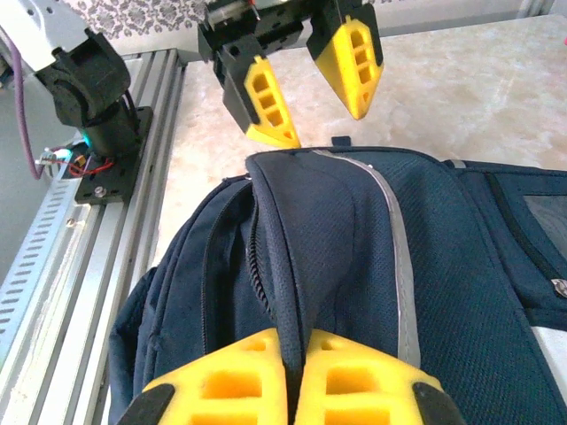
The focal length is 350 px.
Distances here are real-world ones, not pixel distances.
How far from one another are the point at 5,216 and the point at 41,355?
0.714 ft

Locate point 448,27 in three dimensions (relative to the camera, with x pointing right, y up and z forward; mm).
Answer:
(338, 386, 707)

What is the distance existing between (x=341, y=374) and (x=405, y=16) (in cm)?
78.6

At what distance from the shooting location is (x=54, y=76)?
0.369 meters

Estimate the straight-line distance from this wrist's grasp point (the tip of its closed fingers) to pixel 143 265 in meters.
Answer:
0.319

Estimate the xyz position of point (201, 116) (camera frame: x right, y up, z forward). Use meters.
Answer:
(-0.127, 0.154, 0.536)

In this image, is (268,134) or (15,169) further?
(15,169)

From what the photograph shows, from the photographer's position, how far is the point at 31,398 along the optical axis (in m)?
0.292

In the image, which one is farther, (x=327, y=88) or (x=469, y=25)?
(x=469, y=25)

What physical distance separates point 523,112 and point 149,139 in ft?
1.732

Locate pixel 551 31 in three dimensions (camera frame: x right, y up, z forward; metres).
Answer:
(0.470, 0.325, 0.606)

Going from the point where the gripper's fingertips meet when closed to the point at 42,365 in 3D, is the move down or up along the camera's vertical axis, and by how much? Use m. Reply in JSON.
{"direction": "down", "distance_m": 0.099}

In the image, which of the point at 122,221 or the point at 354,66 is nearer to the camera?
the point at 354,66

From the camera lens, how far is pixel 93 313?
33.8 cm

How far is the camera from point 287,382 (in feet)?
0.242

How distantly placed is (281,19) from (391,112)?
0.325 metres

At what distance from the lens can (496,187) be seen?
27.1 cm

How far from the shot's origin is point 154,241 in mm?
392

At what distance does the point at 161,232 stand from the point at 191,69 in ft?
1.242

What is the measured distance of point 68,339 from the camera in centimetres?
32.4

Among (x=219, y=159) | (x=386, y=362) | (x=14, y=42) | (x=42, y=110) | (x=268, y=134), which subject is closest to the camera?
(x=386, y=362)

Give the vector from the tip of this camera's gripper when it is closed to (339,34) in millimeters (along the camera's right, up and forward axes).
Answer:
(35, 152, 129)

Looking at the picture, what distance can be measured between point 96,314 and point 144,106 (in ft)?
1.149

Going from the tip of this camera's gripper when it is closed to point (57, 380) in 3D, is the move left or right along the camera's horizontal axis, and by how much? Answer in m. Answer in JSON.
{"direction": "left", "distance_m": 0.198}

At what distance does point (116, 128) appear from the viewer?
0.443 metres

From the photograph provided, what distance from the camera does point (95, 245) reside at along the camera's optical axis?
394 mm

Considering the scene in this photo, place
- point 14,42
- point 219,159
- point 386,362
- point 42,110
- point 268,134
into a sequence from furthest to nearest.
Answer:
point 42,110, point 219,159, point 14,42, point 268,134, point 386,362
